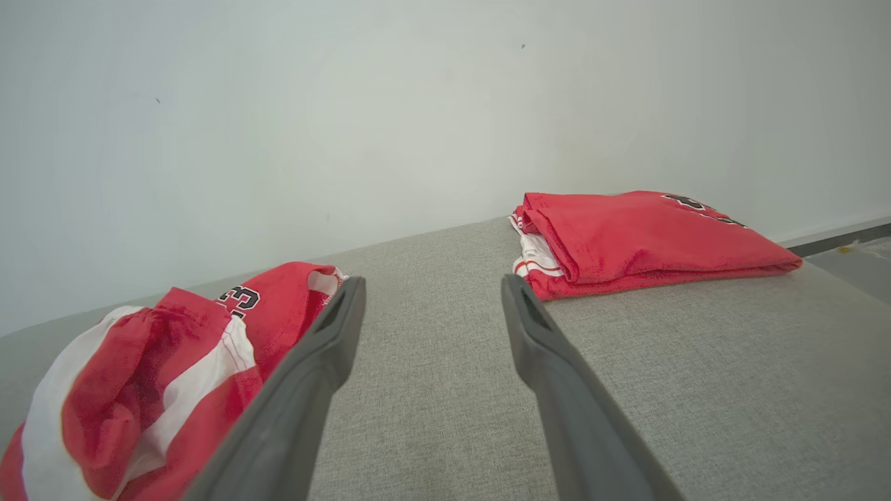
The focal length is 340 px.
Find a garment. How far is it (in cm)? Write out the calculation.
Position in the image: (608, 244)
Edge pixels: (522, 247), (751, 229)
Span in the image = sqrt((751 - 522)^2 + (247 - 229)^2) = 230 px
Actual span ≈ 20.0 cm
Distance = focal length * actual span / span in the image = 340 * 20.0 / 230 = 29.6 cm
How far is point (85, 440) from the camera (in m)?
0.162
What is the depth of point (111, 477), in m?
0.164
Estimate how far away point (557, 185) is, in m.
0.621
